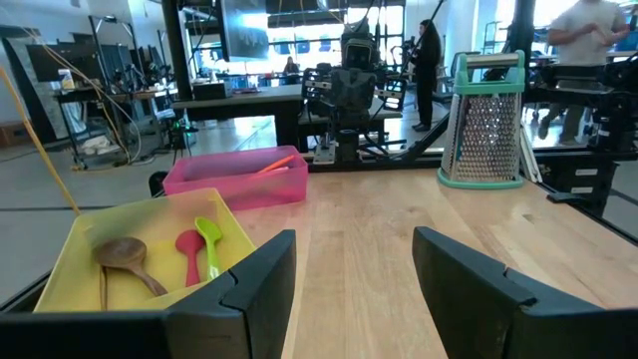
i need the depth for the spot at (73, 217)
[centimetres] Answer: 286.1
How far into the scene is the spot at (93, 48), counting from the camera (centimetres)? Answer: 443.2
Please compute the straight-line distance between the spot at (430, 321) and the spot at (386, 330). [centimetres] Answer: 4.5
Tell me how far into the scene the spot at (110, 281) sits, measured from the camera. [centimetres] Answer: 40.1
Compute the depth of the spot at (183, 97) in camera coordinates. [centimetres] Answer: 112.9
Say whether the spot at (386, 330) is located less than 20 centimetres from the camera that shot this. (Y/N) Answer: N.
